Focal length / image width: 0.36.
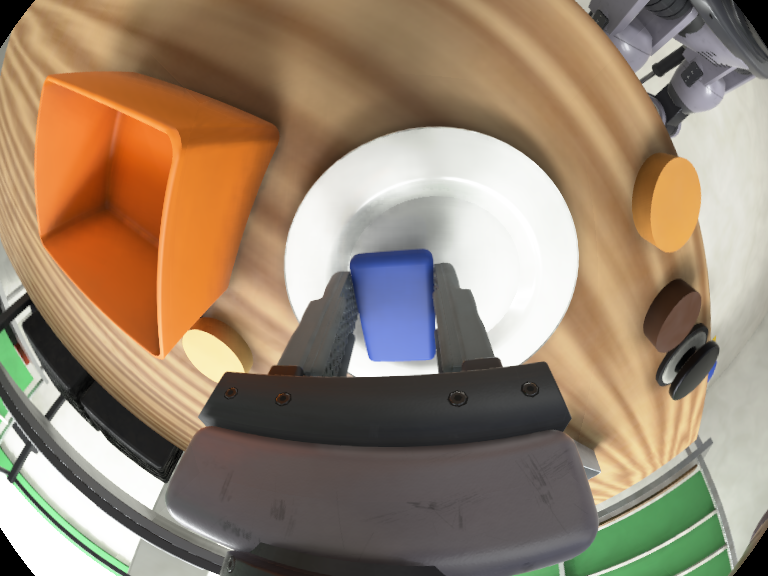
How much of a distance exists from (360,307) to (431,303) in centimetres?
4.0

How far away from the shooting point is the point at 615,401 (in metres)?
0.25

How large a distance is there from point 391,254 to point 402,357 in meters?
0.07

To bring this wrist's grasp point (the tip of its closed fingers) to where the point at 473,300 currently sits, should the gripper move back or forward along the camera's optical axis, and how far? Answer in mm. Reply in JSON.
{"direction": "back", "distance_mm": 46}

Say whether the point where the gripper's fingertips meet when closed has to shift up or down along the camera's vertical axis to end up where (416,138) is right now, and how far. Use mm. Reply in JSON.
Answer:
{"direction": "up", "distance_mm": 77}

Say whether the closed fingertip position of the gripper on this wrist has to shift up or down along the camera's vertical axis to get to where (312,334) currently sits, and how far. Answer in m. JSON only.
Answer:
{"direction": "down", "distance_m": 0.017}

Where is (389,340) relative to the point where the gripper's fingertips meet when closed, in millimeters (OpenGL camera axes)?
(-2, -31, -10)

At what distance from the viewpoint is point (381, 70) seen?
120mm

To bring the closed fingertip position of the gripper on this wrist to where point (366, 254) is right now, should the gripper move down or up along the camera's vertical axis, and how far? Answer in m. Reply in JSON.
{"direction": "up", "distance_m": 0.018}

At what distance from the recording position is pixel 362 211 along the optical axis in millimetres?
152

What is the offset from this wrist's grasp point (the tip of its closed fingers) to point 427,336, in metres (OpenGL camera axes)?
(0.020, -0.028, -0.006)

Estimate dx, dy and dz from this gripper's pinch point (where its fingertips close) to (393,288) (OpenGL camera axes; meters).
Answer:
(-0.001, 0.000, 0.008)

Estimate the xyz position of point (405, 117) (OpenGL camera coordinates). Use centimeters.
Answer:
(1.2, 9.7, -13.4)

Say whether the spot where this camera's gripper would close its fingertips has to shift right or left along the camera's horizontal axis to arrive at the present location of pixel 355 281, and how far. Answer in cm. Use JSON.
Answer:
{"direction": "left", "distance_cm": 2.1}

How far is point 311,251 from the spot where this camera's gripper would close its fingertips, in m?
0.06

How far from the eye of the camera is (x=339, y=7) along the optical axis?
9.8 centimetres

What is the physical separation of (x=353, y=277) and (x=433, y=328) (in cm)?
5.6

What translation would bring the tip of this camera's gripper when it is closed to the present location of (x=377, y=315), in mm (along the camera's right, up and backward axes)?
(-9, -15, -2)

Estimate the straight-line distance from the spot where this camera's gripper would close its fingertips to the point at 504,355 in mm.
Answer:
111

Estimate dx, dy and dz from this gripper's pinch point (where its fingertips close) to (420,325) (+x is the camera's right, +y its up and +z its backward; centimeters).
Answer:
(1.5, -2.1, -0.2)
